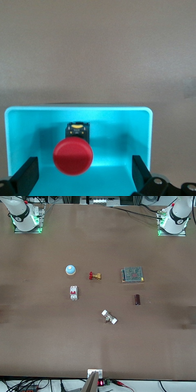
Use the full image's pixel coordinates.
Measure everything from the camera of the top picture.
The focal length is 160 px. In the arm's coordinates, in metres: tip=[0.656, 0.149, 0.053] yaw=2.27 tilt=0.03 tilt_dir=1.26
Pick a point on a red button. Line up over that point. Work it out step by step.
Red button: at (73, 155)
Going straight down, the gripper lands at: (86, 159)
Error right in the image: about -0.010 m
Error up in the image: about 0.015 m
Image right, in the arm's axes = (cos(yaw), sin(yaw)) = (cos(2.27), sin(2.27)) = (-0.644, 0.765)
Image up, in the arm's axes = (-sin(yaw), cos(yaw)) = (-0.765, -0.644)
Move = error right * image right + error up * image up = -0.010 * (-0.644, 0.765) + 0.015 * (-0.765, -0.644) = (-0.005, -0.017) m
Goal = tip + move = (0.656, 0.149) + (-0.005, -0.017) = (0.651, 0.132) m
Length of the move = sqrt((-0.005)^2 + (-0.017)^2) = 0.018 m
Lined up before moving (within 0.02 m)? 0.018 < 0.02, so yes
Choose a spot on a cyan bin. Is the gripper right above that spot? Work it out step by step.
Cyan bin: at (17, 130)
Going straight down, the gripper lands at: (86, 159)
Error right in the image: about -0.071 m
Error up in the image: about 0.031 m
Image right, in the arm's axes = (cos(yaw), sin(yaw)) = (cos(2.27), sin(2.27)) = (-0.644, 0.765)
Image up, in the arm's axes = (-sin(yaw), cos(yaw)) = (-0.765, -0.644)
Move = error right * image right + error up * image up = -0.071 * (-0.644, 0.765) + 0.031 * (-0.765, -0.644) = (0.022, -0.074) m
Goal = tip + move = (0.656, 0.149) + (0.022, -0.074) = (0.678, 0.075) m
Length of the move = sqrt(0.022^2 + (-0.074)^2) = 0.077 m
Lined up (within 0.02 m)? 0.077 >= 0.02, so no
